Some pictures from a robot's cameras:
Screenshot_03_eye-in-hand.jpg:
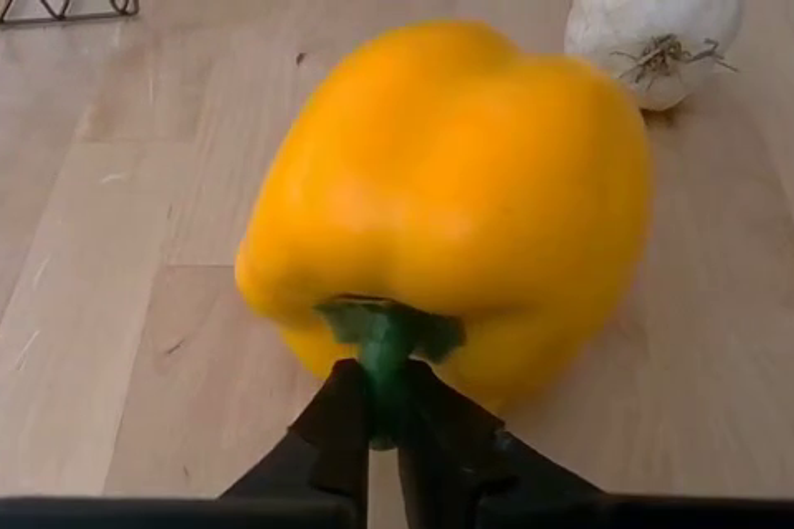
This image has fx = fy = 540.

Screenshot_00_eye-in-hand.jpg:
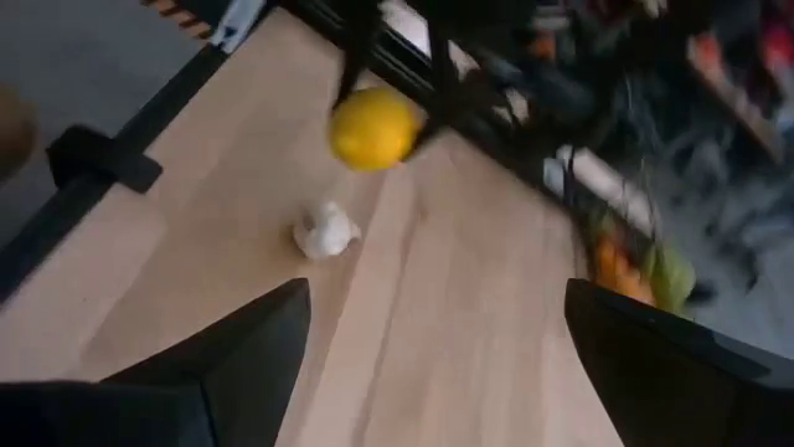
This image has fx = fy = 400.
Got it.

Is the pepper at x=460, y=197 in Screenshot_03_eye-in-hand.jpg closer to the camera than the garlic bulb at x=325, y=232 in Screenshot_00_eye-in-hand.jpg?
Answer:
Yes.
